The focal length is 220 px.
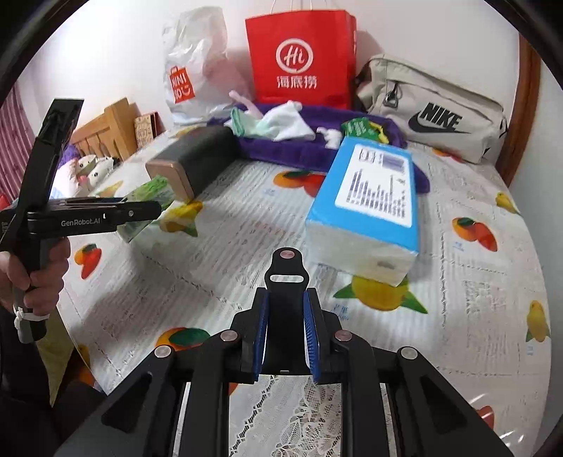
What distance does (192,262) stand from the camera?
20.8cm

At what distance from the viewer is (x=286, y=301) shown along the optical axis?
12.3 cm

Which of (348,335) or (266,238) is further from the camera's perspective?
(266,238)

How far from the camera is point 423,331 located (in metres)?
0.14

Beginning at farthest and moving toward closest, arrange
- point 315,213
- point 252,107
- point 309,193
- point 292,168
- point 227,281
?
point 252,107
point 292,168
point 309,193
point 227,281
point 315,213

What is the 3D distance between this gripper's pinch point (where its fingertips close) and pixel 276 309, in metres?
0.01

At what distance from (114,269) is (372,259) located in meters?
0.29

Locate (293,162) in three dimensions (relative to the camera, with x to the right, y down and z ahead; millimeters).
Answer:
(10, -109, 297)

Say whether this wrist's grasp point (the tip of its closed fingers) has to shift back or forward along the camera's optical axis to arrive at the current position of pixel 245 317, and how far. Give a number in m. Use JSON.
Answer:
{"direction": "back", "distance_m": 0.037}

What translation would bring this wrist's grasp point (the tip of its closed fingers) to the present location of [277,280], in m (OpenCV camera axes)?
(-0.007, -0.010, 0.011)

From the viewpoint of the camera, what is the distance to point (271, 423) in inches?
4.30

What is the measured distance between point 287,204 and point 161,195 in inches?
5.64

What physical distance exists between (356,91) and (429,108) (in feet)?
0.55

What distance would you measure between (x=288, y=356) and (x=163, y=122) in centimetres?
99.8

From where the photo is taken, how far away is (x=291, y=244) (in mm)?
215

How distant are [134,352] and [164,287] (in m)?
0.07

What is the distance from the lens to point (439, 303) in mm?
158

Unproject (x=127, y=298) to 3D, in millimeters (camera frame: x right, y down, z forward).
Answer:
(-171, 64, 181)

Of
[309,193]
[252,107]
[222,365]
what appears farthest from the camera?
[252,107]

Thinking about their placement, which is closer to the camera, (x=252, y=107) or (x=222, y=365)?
(x=222, y=365)

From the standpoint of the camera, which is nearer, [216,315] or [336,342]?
[336,342]

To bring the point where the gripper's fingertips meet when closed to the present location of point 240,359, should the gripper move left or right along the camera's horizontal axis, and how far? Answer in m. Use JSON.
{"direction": "left", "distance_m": 0.018}

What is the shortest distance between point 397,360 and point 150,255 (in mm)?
251

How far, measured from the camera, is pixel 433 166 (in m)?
0.31

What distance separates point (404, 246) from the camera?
0.14 metres

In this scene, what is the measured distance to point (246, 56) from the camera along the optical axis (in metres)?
0.45

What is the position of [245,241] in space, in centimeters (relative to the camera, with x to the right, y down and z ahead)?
(-4.2, 0.3, 22.2)
